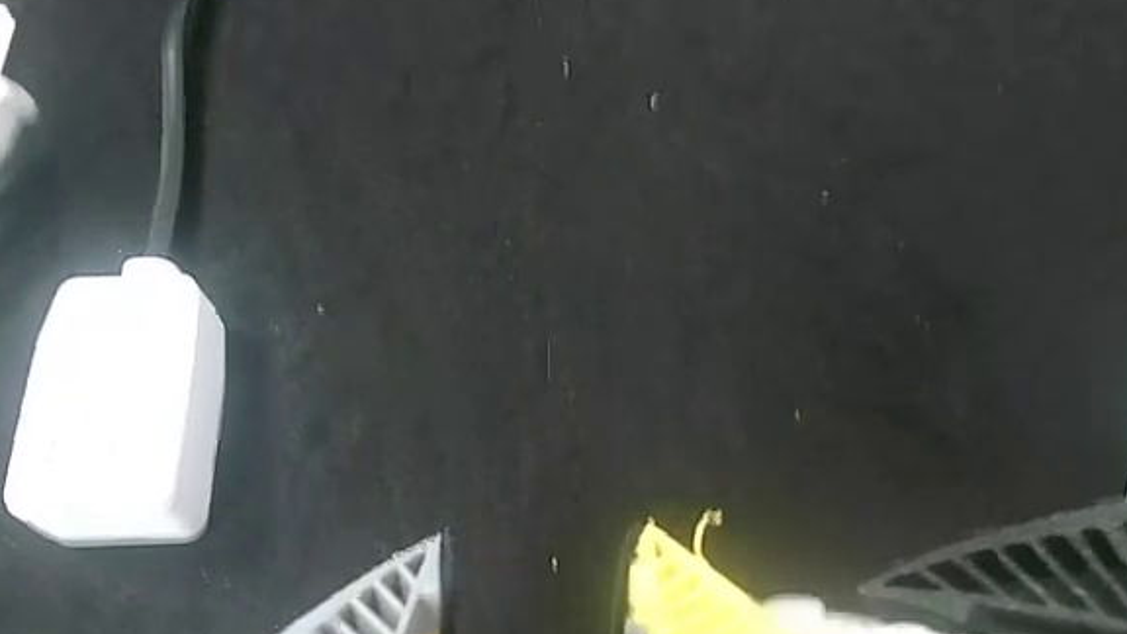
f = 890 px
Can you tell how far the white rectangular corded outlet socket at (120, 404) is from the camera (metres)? 0.153 m
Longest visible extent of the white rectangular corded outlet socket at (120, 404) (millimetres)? 53 mm
